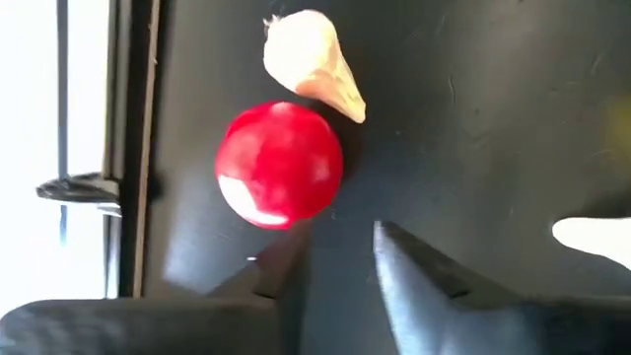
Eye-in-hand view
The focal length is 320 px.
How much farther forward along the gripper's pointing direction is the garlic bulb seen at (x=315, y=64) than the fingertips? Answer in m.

0.065 m

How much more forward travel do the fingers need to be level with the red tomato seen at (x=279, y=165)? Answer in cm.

3.7 cm

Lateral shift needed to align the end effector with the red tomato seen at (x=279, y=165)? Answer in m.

left: 0.027 m

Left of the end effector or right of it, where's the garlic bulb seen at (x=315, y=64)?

left

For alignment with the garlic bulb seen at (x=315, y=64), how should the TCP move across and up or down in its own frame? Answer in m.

left: 0.012 m / up: 0.055 m

